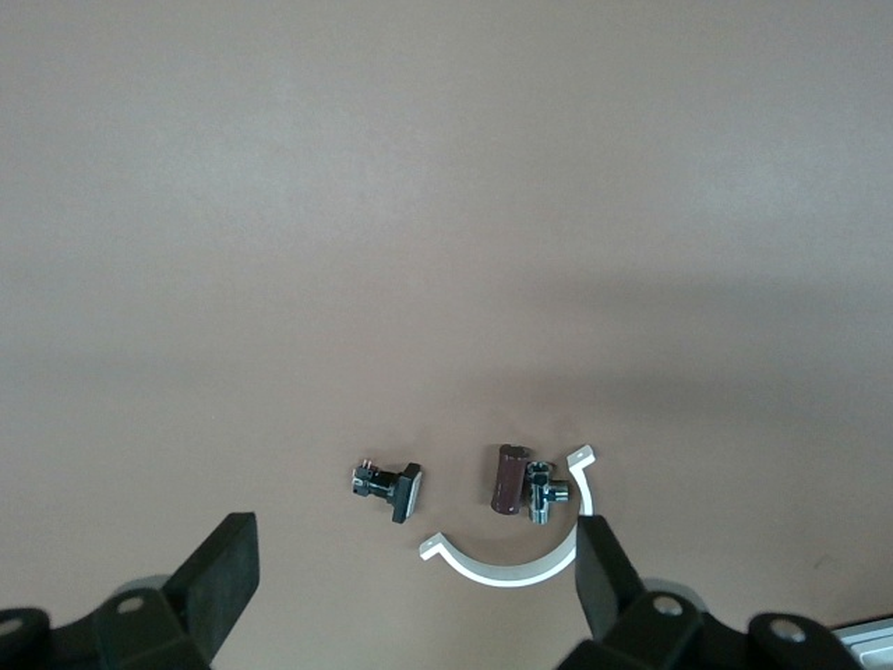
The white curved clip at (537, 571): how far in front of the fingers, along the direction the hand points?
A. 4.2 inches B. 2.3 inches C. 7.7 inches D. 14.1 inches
D. 14.1 inches
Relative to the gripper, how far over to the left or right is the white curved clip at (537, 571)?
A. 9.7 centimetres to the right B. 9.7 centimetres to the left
A. 9.7 centimetres to the right
